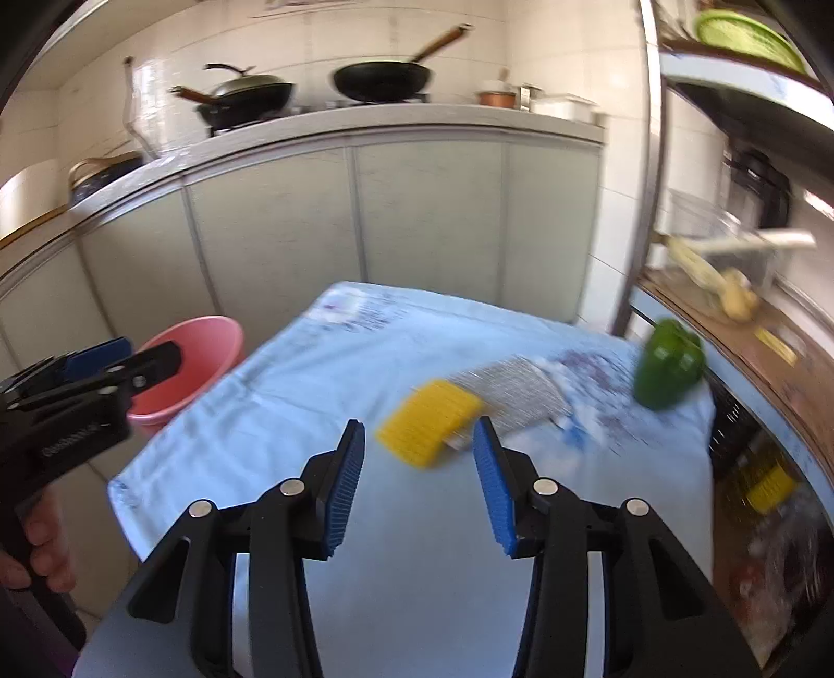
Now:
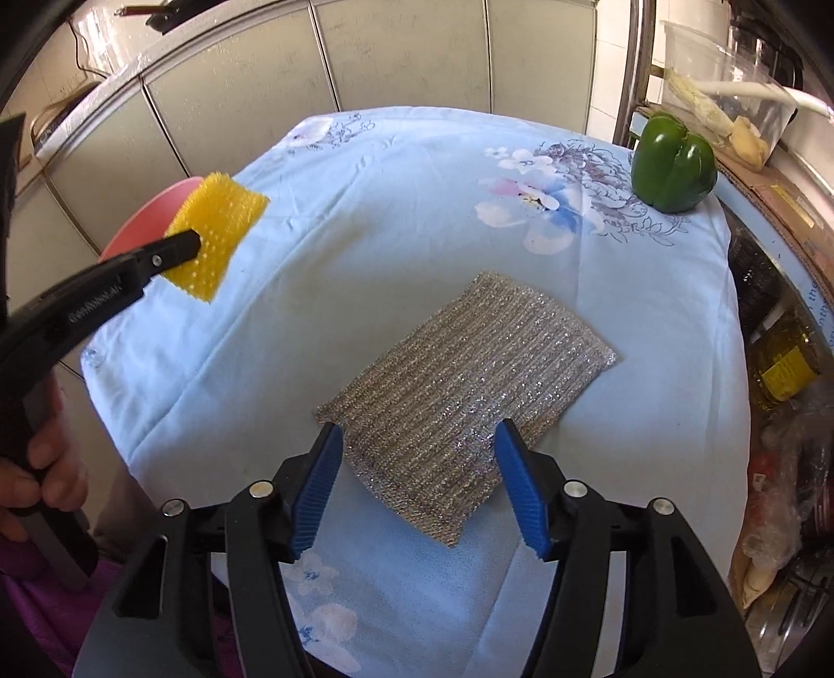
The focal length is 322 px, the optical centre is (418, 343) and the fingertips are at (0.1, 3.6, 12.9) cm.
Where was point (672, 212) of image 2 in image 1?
[664, 408]
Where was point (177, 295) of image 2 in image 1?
[221, 465]
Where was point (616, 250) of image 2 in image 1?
[614, 463]
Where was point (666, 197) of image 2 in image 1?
[660, 399]
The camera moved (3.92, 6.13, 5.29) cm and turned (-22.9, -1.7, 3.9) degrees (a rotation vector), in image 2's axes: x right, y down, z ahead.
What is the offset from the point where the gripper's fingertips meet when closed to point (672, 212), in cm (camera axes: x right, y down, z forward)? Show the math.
Same point in image 1: (664, 408)
Lens distortion: too large to triangulate
Depth by eye ≈ 19.2 cm
Right of the camera ≈ 21.6 cm
Down from the camera ≈ -11.2 cm
Offset = (right, down, depth) − fingertips = (21.6, -11.2, 19.2) − (0.1, 3.6, 12.9) = (21.5, -14.8, 6.3) cm
If I closed now, would that point be between the fingertips? no
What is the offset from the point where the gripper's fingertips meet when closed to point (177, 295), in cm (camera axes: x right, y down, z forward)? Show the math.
Same point in image 1: (221, 465)
Lens distortion: too large to triangulate
Depth by eye ≈ 21.4 cm
Right of the camera ≈ -20.4 cm
Down from the camera ≈ -4.1 cm
Offset = (right, down, depth) − fingertips = (-20.4, -4.1, 21.4) − (0.1, 3.6, 12.9) = (-20.5, -7.7, 8.5) cm
If I closed now, would that point be between the fingertips? no
